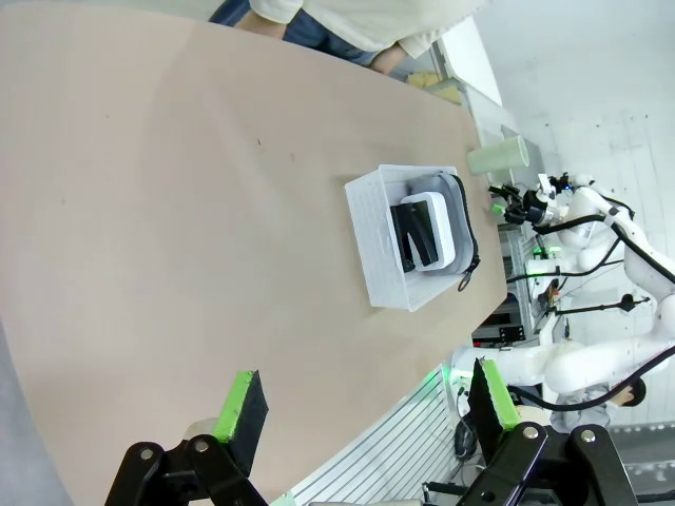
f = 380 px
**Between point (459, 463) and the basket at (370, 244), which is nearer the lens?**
basket at (370, 244)

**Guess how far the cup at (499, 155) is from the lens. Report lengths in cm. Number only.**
92.7

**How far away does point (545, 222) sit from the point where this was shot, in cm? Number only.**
102.2

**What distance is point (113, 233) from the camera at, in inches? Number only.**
12.0

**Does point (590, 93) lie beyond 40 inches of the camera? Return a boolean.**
True

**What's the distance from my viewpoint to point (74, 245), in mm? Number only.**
274

